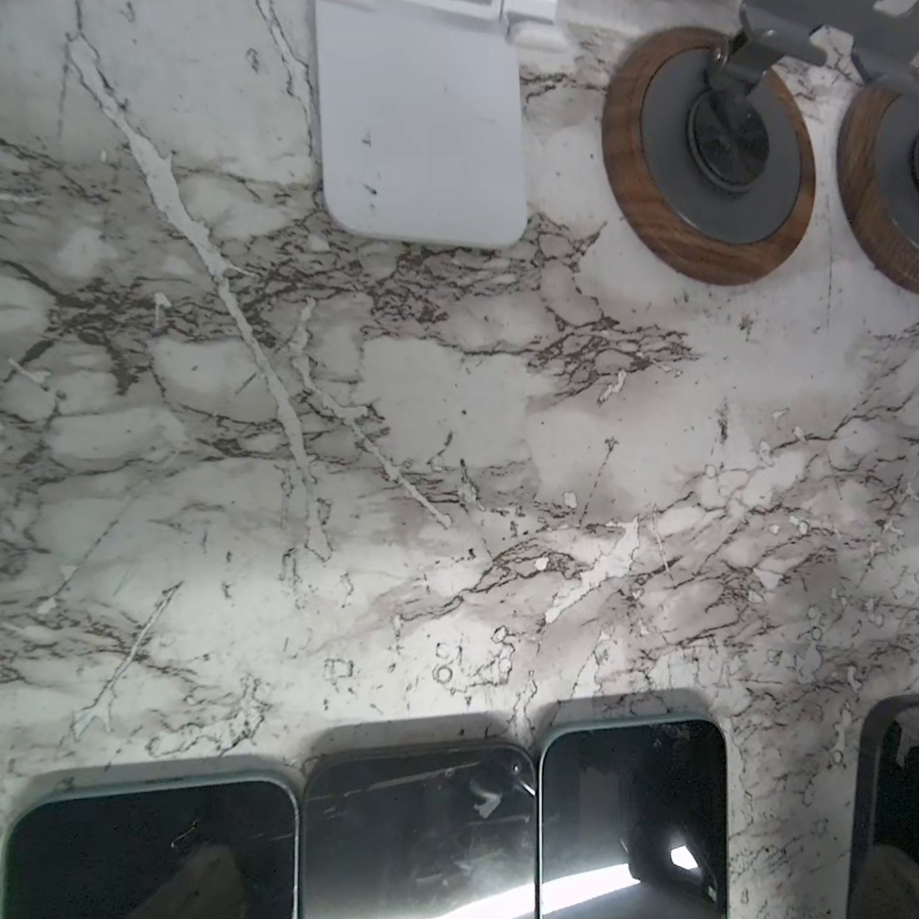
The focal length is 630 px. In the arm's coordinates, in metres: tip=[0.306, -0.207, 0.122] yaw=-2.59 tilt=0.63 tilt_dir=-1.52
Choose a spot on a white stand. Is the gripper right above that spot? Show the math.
White stand: at (415, 55)
Going straight down, the gripper lands at: (415, 723)
Offset right in the image ≈ -0.005 m
Offset up in the image ≈ 0.204 m
Image right, in the arm's axes = (cos(yaw), sin(yaw)) = (cos(-2.59), sin(-2.59)) = (-0.852, -0.524)
Image up, in the arm's axes = (-sin(yaw), cos(yaw)) = (0.524, -0.852)
Move = offset right * image right + offset up * image up = -0.005 * (-0.852, -0.524) + 0.204 * (0.524, -0.852) = (0.111, -0.171) m
Target = tip + move = (0.306, -0.207) + (0.111, -0.171) = (0.417, -0.378) m
Length of the move = sqrt(0.111^2 + (-0.171)^2) = 0.204 m
Lined up (within 0.02 m)? 0.204 >= 0.02, so no
